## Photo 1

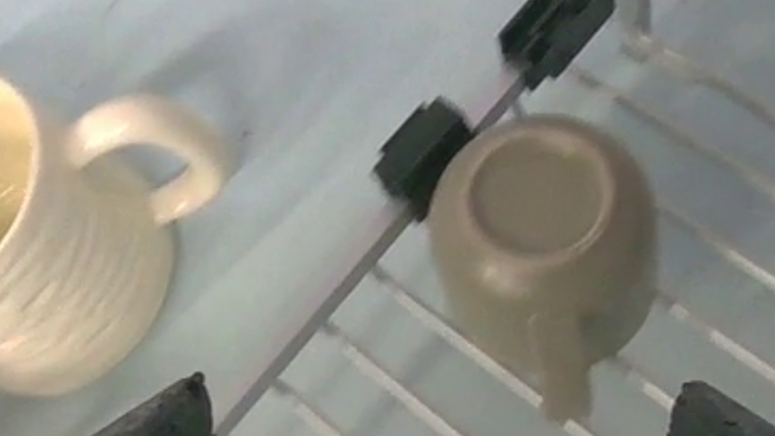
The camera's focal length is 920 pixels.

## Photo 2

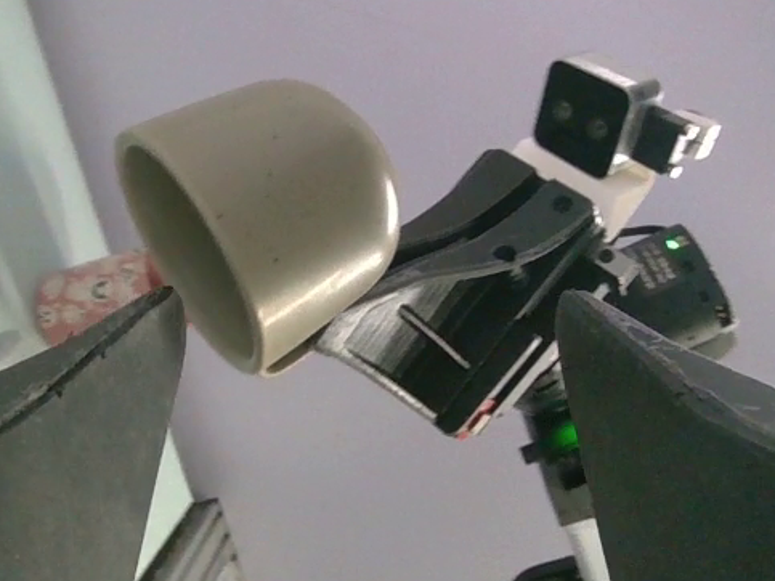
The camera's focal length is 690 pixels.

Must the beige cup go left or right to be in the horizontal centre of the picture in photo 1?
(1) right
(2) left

(2)

